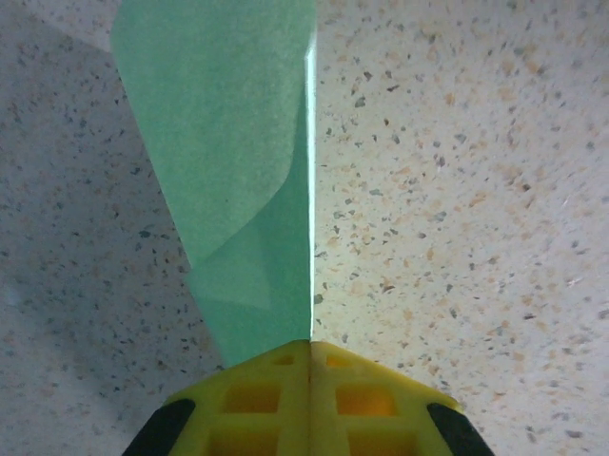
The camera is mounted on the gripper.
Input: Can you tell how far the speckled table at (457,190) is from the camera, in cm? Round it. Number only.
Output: 12
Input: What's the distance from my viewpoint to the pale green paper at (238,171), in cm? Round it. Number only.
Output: 14
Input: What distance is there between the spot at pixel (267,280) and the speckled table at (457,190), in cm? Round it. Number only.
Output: 7
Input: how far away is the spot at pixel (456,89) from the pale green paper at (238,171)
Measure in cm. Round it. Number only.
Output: 8
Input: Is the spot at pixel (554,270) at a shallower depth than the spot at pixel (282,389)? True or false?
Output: False.
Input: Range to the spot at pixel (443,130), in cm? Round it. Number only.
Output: 12
